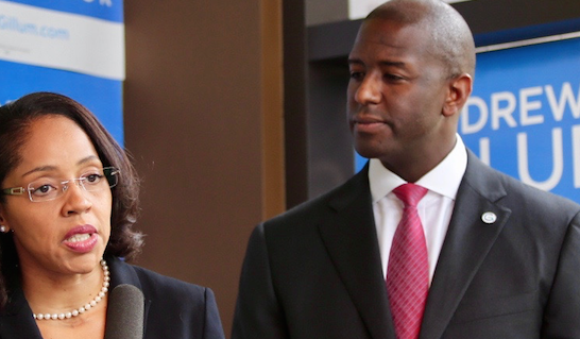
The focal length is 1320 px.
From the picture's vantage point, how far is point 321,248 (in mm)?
3301

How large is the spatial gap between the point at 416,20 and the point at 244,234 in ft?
5.67

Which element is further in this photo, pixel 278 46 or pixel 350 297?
pixel 278 46

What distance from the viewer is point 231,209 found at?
4870mm

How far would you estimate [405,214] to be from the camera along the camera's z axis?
323cm

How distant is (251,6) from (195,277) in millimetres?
1023

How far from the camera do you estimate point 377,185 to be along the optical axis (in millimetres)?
3308

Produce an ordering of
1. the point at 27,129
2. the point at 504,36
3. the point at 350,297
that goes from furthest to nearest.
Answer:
the point at 504,36, the point at 350,297, the point at 27,129

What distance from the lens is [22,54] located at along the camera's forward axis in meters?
4.84

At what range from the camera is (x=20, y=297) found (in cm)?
265

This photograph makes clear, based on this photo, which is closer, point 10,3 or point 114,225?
point 114,225

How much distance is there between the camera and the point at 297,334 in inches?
126

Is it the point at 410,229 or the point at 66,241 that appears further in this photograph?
the point at 410,229

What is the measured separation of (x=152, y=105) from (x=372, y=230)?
204cm

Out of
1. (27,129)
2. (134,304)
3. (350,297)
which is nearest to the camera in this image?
(134,304)

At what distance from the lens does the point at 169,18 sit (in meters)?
5.06

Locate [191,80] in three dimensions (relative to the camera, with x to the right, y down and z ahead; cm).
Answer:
(-37, -34, 498)

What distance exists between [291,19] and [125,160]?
88.0 inches

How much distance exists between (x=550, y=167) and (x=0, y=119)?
93.1 inches

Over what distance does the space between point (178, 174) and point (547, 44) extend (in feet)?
4.73

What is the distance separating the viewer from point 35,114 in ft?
8.82

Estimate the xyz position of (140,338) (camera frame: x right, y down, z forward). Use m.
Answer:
(-0.25, 0.28, 2.18)

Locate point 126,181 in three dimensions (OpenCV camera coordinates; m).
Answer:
(-0.34, 0.02, 2.72)
